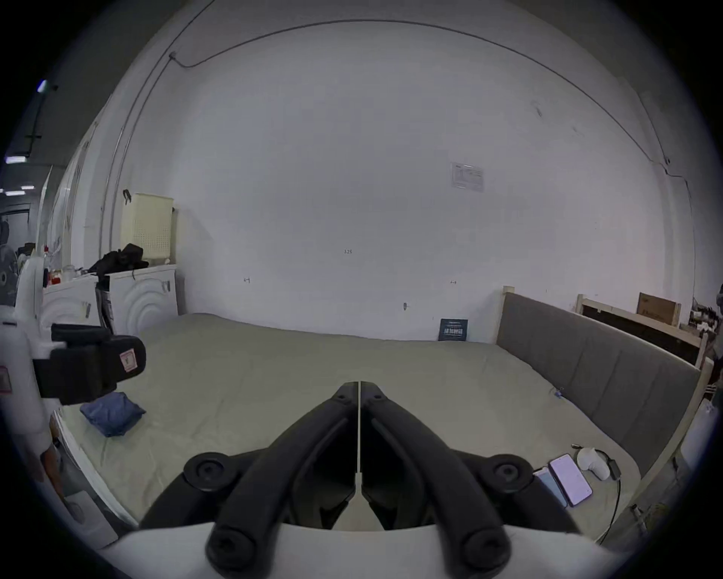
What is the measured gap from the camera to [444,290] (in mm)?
1166

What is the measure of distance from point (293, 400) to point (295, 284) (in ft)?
2.494

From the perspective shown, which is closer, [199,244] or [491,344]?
[491,344]

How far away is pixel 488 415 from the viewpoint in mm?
496

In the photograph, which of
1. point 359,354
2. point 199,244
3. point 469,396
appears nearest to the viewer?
point 469,396

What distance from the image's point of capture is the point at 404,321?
120.3 centimetres

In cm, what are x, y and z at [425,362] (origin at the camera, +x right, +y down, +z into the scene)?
(28.0, 31.3, 87.6)

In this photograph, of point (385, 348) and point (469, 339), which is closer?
point (385, 348)

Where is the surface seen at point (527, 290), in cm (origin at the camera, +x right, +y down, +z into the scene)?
(108.3, 0.1, 112.5)

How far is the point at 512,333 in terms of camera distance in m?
0.921

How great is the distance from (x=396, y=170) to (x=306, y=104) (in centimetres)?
77.3

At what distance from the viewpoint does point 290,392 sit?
23.90 inches

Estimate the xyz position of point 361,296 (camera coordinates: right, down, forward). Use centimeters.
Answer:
(-0.1, 3.3, 119.7)

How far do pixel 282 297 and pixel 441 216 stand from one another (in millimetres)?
1038

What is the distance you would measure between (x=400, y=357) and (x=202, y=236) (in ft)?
4.882

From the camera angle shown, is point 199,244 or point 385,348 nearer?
point 385,348

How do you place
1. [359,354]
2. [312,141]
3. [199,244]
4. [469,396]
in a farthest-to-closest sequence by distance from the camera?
[199,244] > [312,141] > [359,354] > [469,396]

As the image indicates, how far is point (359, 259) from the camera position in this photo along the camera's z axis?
117.0cm

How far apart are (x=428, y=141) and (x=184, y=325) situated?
5.920 ft

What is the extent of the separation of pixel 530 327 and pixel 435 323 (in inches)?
21.23

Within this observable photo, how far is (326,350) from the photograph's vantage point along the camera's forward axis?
94.8cm

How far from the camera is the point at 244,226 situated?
1.178 m

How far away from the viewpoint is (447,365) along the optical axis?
2.765 ft
